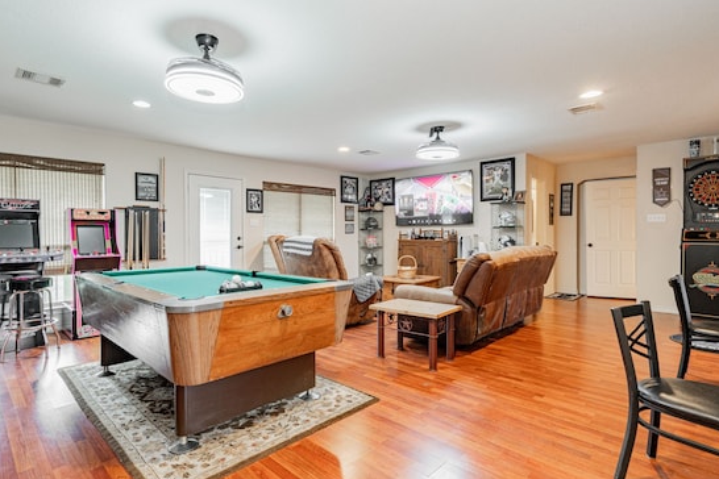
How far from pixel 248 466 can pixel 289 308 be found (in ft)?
2.71

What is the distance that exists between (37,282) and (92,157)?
5.80ft

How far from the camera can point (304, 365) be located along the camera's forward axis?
8.94ft

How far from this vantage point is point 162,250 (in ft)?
17.4

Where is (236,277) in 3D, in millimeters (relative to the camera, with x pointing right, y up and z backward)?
(-1027, -311, -3189)

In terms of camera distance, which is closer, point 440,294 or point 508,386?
point 508,386

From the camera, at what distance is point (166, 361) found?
6.18 ft

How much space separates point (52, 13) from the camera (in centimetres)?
212

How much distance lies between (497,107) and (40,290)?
4913mm

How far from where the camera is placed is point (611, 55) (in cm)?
290

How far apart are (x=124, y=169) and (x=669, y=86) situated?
5.93 m

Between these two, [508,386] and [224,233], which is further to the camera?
[224,233]

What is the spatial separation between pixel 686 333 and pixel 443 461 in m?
2.15

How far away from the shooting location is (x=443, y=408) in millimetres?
2679

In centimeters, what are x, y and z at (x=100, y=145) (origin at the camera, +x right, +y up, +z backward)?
(-325, 118, -471)

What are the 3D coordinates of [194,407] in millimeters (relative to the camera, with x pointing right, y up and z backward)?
(-914, -925, -2107)

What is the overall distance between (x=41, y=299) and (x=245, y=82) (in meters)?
3.09

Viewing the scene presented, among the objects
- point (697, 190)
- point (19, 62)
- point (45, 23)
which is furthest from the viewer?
point (697, 190)

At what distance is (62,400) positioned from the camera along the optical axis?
2.63 meters

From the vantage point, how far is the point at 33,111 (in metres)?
3.82

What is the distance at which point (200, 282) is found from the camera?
3084 mm

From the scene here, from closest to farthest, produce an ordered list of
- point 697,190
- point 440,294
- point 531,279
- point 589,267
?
point 440,294 < point 531,279 < point 697,190 < point 589,267

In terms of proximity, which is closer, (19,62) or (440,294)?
(19,62)
